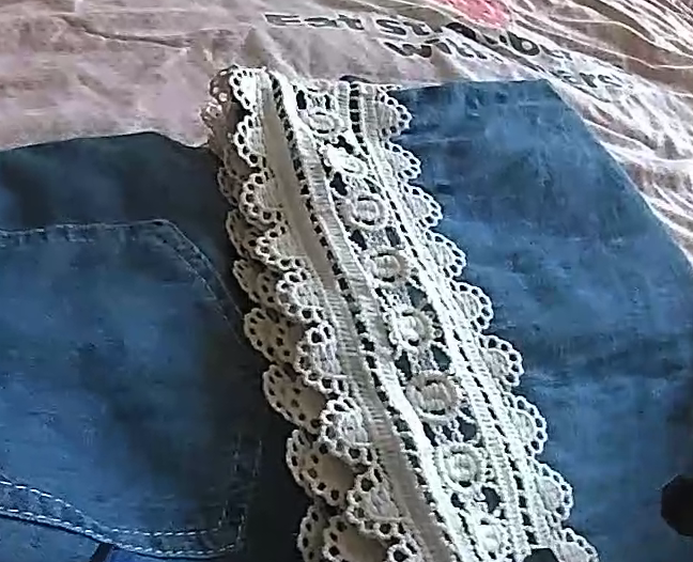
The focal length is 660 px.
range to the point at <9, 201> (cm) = 17.6
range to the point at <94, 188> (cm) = 18.6
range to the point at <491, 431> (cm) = 16.4
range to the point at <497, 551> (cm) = 14.1
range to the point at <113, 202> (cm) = 18.6
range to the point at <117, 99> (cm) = 26.2
